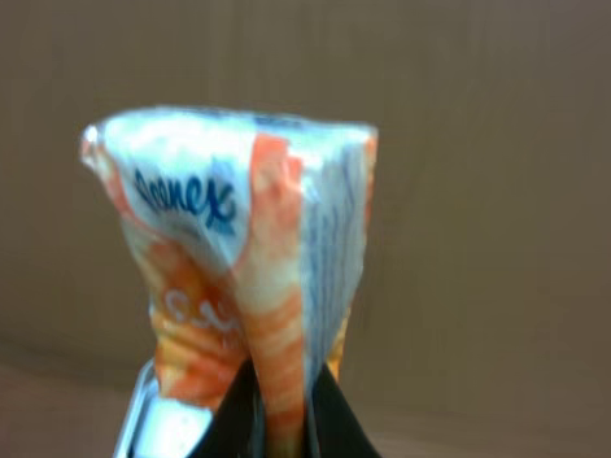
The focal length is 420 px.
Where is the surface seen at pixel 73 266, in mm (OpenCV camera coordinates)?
(-212, 34, 378)

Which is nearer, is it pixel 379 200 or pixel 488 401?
pixel 379 200

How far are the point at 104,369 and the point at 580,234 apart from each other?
490 mm

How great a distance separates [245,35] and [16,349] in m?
0.46

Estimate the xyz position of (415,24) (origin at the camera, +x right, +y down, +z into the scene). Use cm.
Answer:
(6.0, -11.1, 22.8)

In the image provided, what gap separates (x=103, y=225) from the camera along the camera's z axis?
343mm

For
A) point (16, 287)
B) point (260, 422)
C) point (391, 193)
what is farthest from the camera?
point (16, 287)

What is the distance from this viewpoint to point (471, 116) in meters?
0.26

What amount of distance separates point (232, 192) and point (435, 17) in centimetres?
21.1

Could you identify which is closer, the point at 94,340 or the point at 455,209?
the point at 455,209

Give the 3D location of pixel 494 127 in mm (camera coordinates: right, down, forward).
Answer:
(118, -63, 262)

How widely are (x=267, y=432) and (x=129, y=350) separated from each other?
1.445ft

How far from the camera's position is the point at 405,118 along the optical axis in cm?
26.4

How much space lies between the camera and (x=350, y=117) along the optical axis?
0.27 m

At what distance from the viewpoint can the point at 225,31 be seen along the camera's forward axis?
0.789 ft

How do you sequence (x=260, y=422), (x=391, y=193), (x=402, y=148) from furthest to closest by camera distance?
1. (x=391, y=193)
2. (x=402, y=148)
3. (x=260, y=422)

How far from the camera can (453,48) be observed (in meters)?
0.23

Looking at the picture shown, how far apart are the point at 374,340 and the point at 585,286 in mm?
182

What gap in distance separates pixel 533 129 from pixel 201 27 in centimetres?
20.8

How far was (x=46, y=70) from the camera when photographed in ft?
0.87

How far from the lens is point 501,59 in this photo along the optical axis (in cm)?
23.5

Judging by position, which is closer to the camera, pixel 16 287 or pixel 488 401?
pixel 16 287

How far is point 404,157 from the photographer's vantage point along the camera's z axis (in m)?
0.28
